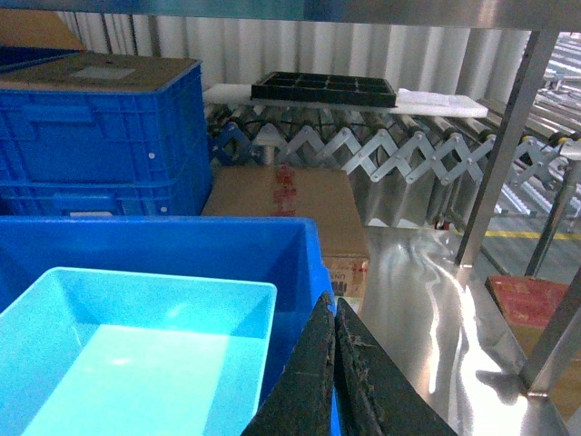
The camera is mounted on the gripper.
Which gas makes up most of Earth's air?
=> Nitrogen
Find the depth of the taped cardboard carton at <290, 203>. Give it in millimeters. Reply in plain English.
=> Looks like 913 millimeters.
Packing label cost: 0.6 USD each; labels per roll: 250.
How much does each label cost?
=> Each label costs 0.6 USD.
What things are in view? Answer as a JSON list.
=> ["blue bins", "light turquoise container", "cardboard boxes", "black compartment tray", "roller conveyor", "metal posts", "shiny metal surface", "black gripper"]
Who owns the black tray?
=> I can't tell from the photo who owns it.
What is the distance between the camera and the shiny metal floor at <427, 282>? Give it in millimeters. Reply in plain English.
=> Maybe 948 millimeters.
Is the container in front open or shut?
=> It is open at the top.
